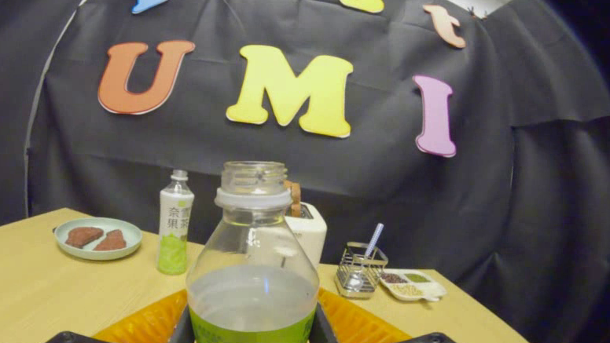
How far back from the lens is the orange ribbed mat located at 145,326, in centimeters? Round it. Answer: approx. 8 cm
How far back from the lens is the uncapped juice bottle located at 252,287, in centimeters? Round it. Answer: approx. 9 cm
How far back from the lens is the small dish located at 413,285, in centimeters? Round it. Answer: approx. 50 cm
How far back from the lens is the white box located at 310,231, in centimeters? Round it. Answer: approx. 39 cm
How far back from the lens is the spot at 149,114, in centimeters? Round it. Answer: approx. 60 cm
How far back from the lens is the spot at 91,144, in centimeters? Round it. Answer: approx. 56 cm
